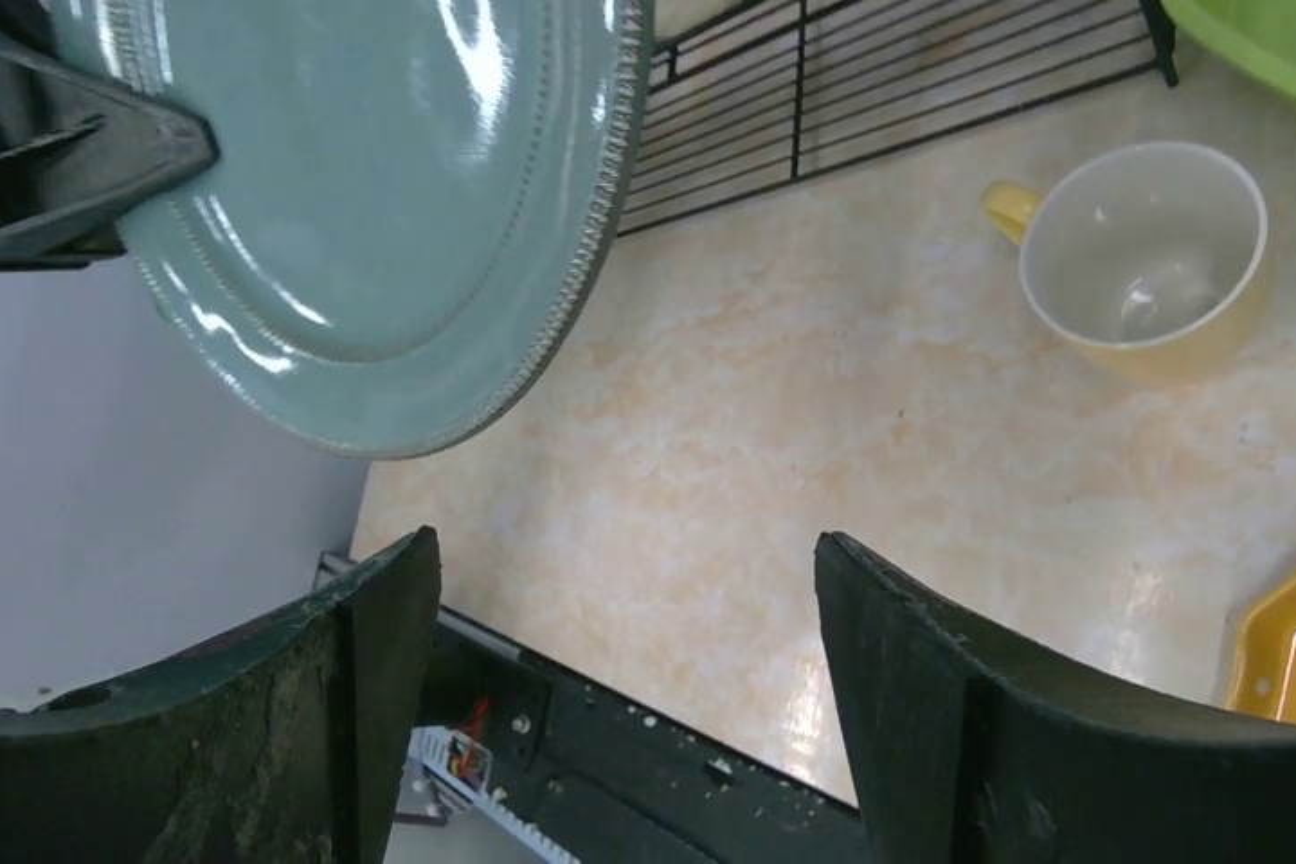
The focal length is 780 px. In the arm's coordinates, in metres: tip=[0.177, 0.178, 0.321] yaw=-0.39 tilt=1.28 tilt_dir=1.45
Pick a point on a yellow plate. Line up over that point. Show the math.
Yellow plate: pixel (1289, 684)
Where the gripper would land: (1064, 629)
Offset right in the image ≈ 0.081 m
Offset up in the image ≈ -0.027 m
Image right, in the arm's axes = (cos(yaw), sin(yaw)) = (cos(-0.39), sin(-0.39)) = (0.925, -0.380)
Image up, in the arm's axes = (-sin(yaw), cos(yaw)) = (0.380, 0.925)
Move = offset right × image right + offset up × image up = 0.081 × (0.925, -0.380) + (-0.027) × (0.380, 0.925) = (0.065, -0.056) m
Target = tip + move = (0.177, 0.178) + (0.065, -0.056) = (0.242, 0.122) m
Length of the move = √(0.065² + (-0.056)²) = 0.086 m
Lined up before moving (within 0.02 m)? 0.086 ≥ 0.02, so no
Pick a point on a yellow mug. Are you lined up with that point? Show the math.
Yellow mug: pixel (1142, 238)
Where the gripper would land: (1064, 629)
Offset right in the image ≈ 0.069 m
Offset up in the image ≈ 0.160 m
Image right, in the arm's axes = (cos(yaw), sin(yaw)) = (cos(-0.39), sin(-0.39)) = (0.925, -0.380)
Image up, in the arm's axes = (-sin(yaw), cos(yaw)) = (0.380, 0.925)
Move = offset right × image right + offset up × image up = 0.069 × (0.925, -0.380) + 0.160 × (0.380, 0.925) = (0.125, 0.122) m
Target = tip + move = (0.177, 0.178) + (0.125, 0.122) = (0.302, 0.300) m
Length of the move = √(0.125² + 0.122²) = 0.175 m
Lined up (within 0.02 m)? 0.175 ≥ 0.02, so no
